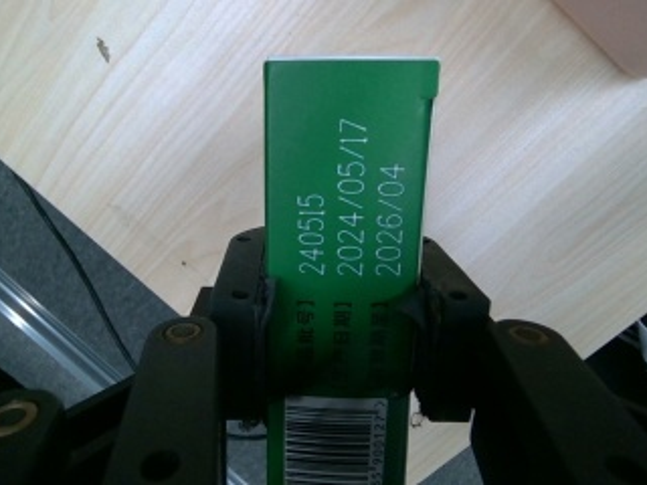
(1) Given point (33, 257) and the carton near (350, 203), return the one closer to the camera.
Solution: The carton near (350, 203) is in front.
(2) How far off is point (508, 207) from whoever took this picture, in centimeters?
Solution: Maybe 29 cm.
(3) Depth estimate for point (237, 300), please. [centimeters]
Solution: About 8 cm from the camera.
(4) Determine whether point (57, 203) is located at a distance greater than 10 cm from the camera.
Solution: yes
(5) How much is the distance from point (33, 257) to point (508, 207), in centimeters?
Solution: Roughly 108 cm in a straight line.
